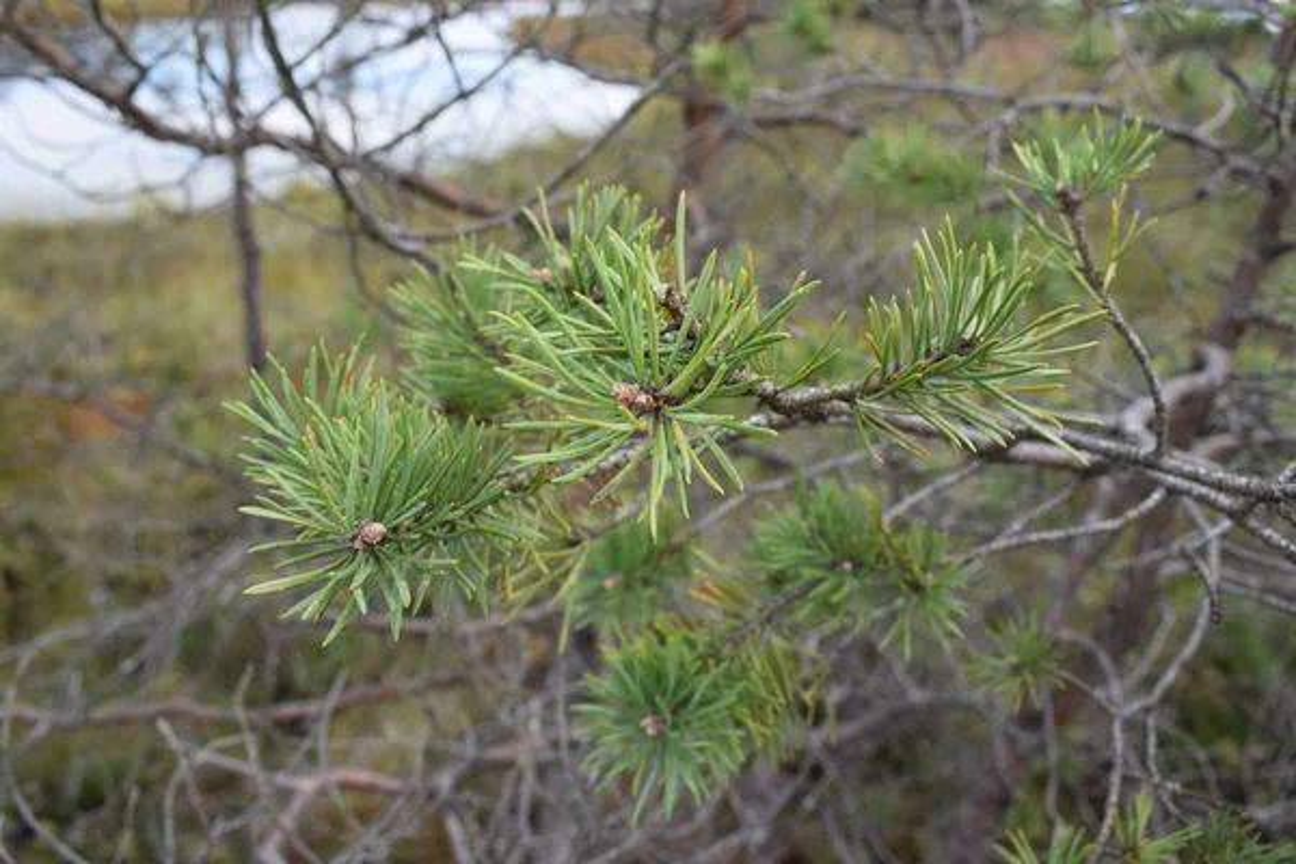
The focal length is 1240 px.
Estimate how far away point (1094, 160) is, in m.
0.386
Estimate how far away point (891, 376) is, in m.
0.302
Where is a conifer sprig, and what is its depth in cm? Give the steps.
Location: (642, 363)
Endpoints: (513, 424), (811, 286)
Apparent size = sqrt((811 - 513)**2 + (424 - 286)**2) = 328 px
True size ~ 7.5 cm
Distance = focal length * true size / apparent size = 1240 * 7.5 / 328 = 28.4 cm
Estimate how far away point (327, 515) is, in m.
0.303
